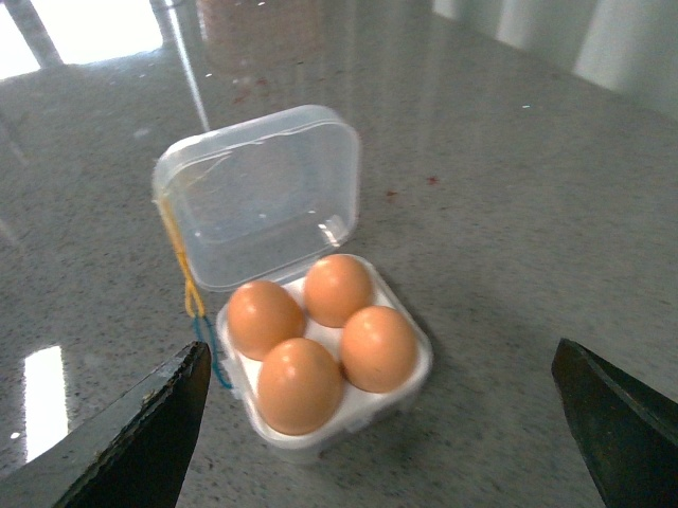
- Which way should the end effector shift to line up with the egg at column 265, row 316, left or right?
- For the egg at column 265, row 316, it's left.
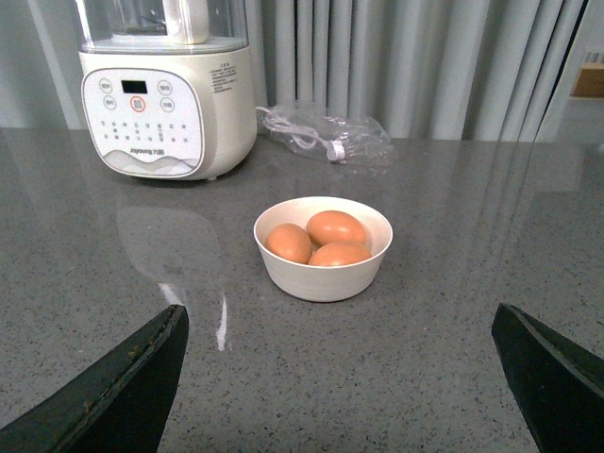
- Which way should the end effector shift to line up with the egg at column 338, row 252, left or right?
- For the egg at column 338, row 252, it's right.
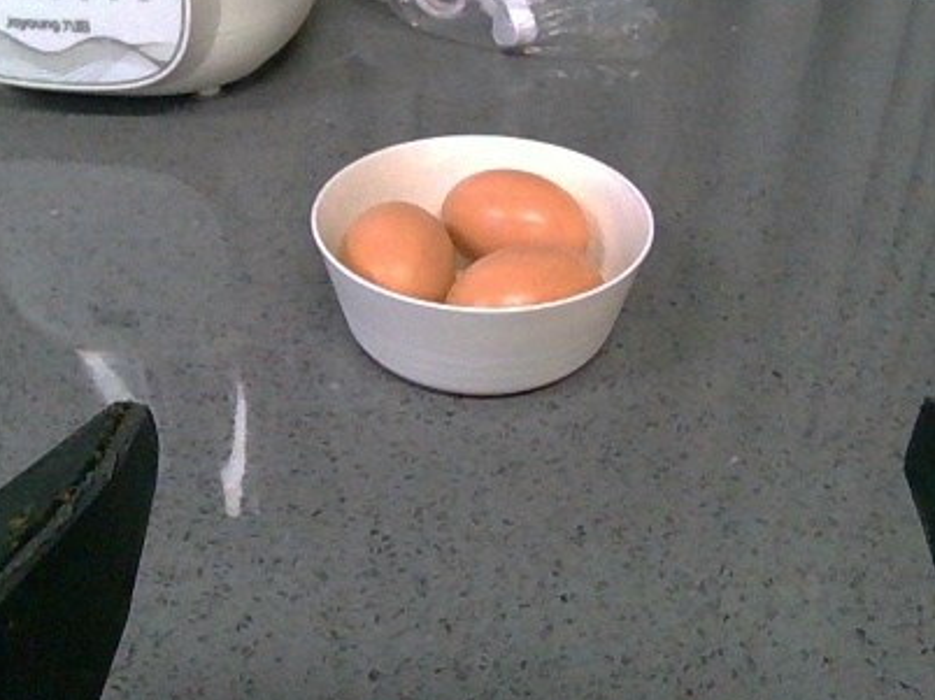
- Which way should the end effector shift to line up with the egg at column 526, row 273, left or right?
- For the egg at column 526, row 273, it's right.
